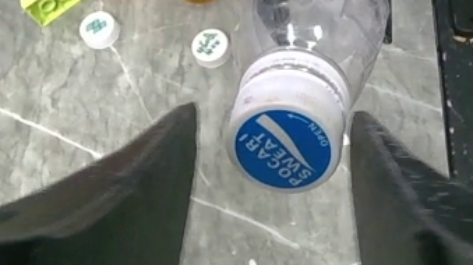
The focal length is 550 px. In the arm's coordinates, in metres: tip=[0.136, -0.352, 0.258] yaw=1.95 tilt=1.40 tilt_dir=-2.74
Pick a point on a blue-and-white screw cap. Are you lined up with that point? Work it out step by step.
Blue-and-white screw cap: at (286, 145)
Where the gripper would land if lowered straight down: (273, 122)
Offset right in the image ~ 0.005 m
Offset up in the image ~ -0.011 m
Image right, in the arm's axes = (cos(yaw), sin(yaw)) = (cos(1.95), sin(1.95)) = (-0.370, 0.929)
Image up, in the arm's axes = (-sin(yaw), cos(yaw)) = (-0.929, -0.370)
Move = offset right * image right + offset up * image up = 0.005 * (-0.370, 0.929) + (-0.011) * (-0.929, -0.370) = (0.008, 0.009) m
Target = tip + move = (0.136, -0.352) + (0.008, 0.009) = (0.144, -0.343) m
Distance to move = sqrt(0.008**2 + 0.009**2) = 0.012 m
Lined up (within 0.02 m)? 0.012 < 0.02, so yes
